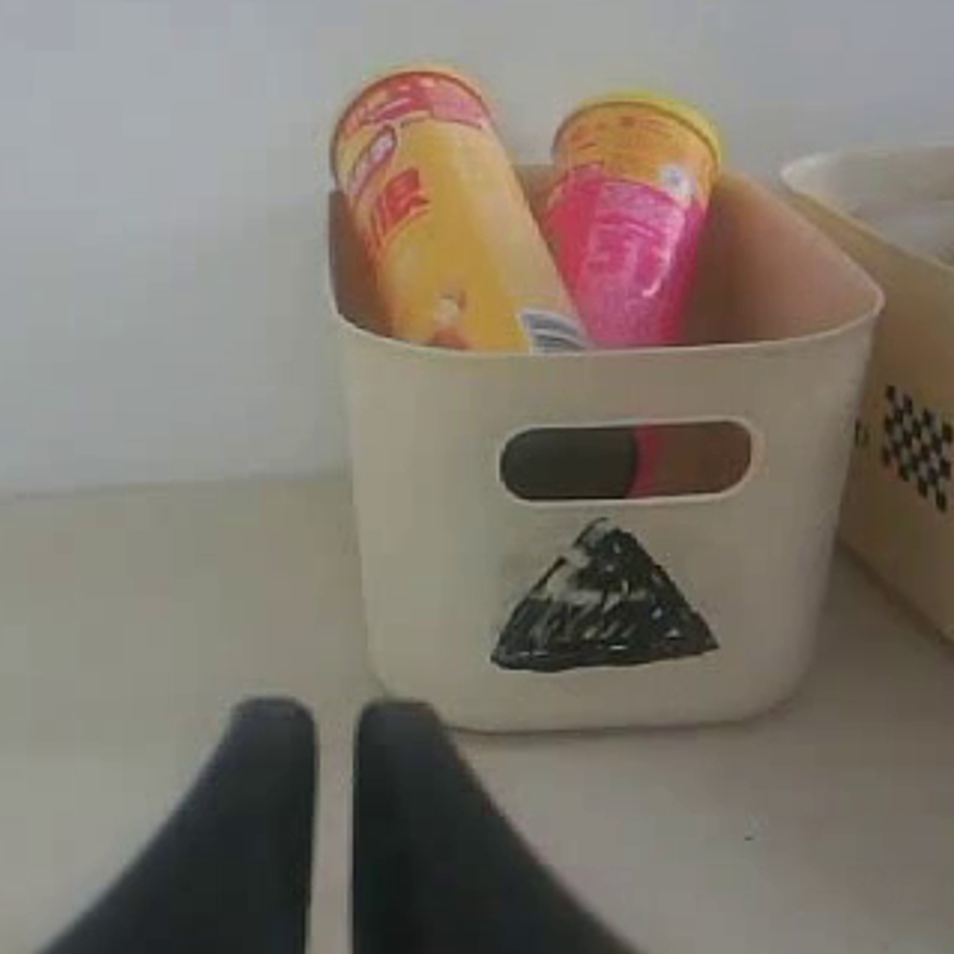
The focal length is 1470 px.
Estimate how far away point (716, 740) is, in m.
0.496
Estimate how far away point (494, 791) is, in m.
0.475
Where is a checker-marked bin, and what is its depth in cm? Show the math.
Pixel: (518, 611)
Endpoints: (354, 469), (847, 443)
Apparent span = √((847 - 354)² + (469 - 443)²) = 494 px
Physical span ≈ 15.4 cm
Distance from the camera = focal length · physical span / apparent span = 1470 · 15.4 / 494 = 45.8 cm
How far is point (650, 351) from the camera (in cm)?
42.7
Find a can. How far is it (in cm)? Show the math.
Pixel: (438, 201)
Endpoints: (369, 259), (524, 194)
Apparent span = √((524 - 369)² + (259 - 194)²) = 168 px
Physical span ≈ 6.2 cm
Distance from the camera = focal length · physical span / apparent span = 1470 · 6.2 / 168 = 54.2 cm
